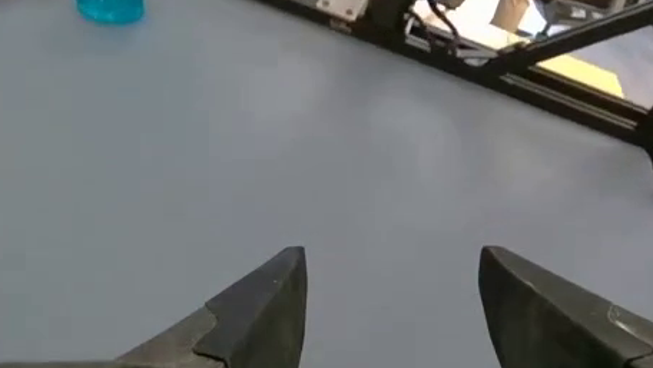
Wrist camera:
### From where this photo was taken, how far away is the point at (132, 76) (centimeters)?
That's 43.2 cm.

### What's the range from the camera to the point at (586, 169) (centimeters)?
49.8 cm or so.

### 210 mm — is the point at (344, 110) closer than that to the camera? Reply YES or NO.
NO

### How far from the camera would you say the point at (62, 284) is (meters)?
Estimated at 0.289 m.

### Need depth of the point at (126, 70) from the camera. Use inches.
Somewhere near 17.1 in.

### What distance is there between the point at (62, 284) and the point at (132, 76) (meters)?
The distance is about 0.215 m.

